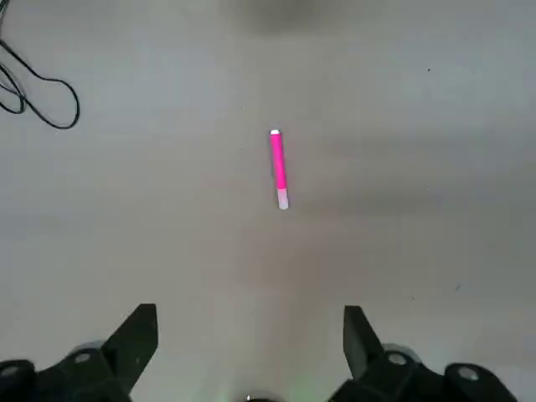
Check the distance from my fingertips to the pink marker at (276, 140). In cm, please. 40
